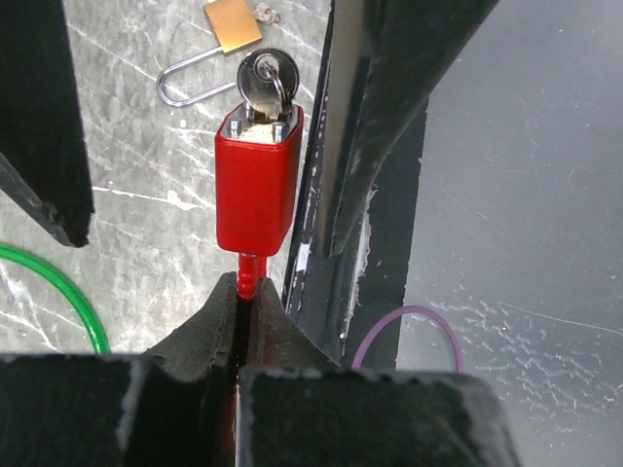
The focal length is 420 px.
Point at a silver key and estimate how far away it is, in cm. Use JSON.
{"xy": [269, 72], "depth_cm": 9.5}
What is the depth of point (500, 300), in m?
0.452
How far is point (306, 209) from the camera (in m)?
0.444
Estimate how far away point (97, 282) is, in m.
0.420
